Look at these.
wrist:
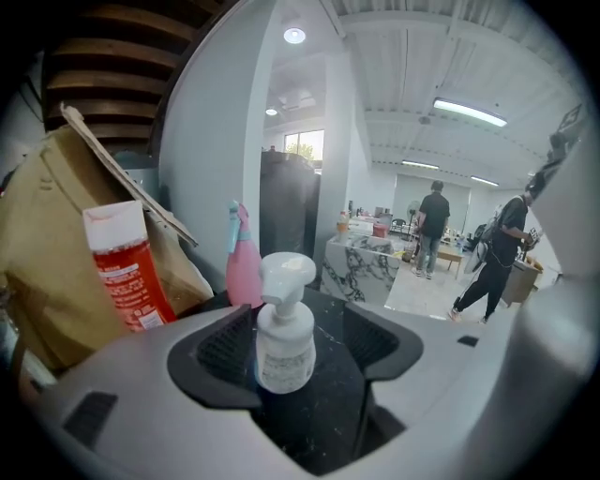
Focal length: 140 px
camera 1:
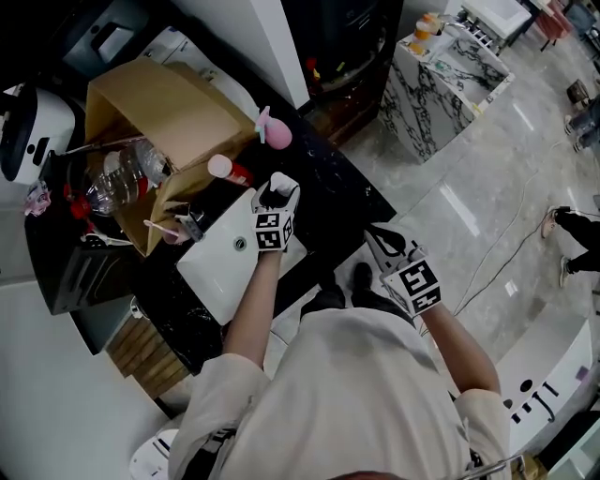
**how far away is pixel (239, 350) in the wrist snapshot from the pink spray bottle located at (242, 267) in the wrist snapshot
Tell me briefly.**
Roughly 185 millimeters in a straight line.

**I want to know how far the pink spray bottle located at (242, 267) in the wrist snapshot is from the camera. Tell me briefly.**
The pink spray bottle located at (242, 267) in the wrist snapshot sits about 242 millimeters away.

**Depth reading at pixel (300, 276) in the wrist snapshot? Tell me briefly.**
80 millimeters.

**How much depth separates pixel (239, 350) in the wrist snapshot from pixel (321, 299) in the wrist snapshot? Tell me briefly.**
It's 229 millimeters deeper.

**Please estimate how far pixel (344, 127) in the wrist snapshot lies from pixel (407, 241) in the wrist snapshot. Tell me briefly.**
Around 5368 millimeters, point to point.

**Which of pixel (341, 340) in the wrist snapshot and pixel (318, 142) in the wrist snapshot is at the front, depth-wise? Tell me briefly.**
Pixel (341, 340) in the wrist snapshot is closest.

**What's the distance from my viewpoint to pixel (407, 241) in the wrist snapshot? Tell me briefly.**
That's 4660 millimeters.

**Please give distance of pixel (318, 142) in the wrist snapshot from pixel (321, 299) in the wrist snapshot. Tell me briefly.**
Looks like 5106 millimeters.

